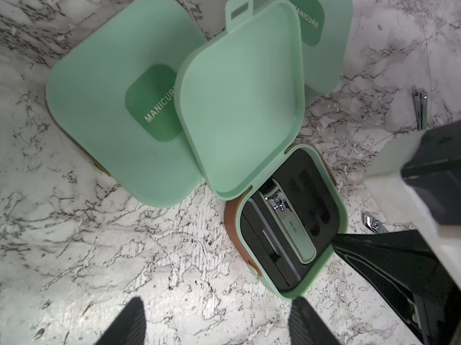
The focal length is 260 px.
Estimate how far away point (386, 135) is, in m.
0.311
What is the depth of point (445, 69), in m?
0.371
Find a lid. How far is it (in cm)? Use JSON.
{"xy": [239, 81], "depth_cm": 16.5}
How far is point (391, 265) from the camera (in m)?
0.160
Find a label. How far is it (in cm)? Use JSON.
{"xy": [150, 107], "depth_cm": 16.3}
